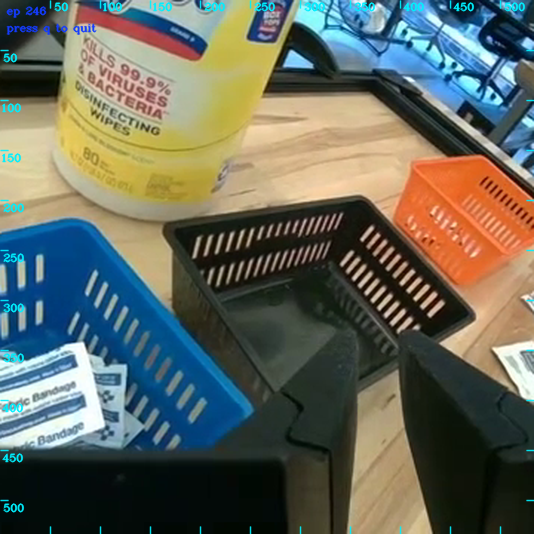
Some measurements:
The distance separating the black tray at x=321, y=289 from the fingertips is 9 inches.
